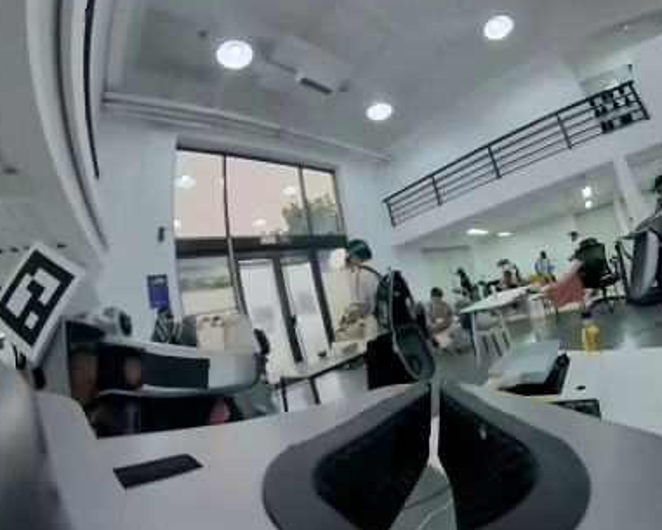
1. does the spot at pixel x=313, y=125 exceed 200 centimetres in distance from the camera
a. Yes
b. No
a. Yes
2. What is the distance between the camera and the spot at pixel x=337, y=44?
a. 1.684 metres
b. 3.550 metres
b. 3.550 metres
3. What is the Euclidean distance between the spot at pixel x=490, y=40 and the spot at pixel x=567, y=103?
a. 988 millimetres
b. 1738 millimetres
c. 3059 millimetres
b. 1738 millimetres
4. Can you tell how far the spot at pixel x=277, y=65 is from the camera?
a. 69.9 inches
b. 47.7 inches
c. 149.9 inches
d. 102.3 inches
c. 149.9 inches
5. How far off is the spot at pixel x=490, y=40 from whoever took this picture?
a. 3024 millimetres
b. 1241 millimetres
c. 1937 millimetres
a. 3024 millimetres
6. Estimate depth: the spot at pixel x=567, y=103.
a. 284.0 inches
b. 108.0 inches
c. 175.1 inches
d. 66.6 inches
b. 108.0 inches
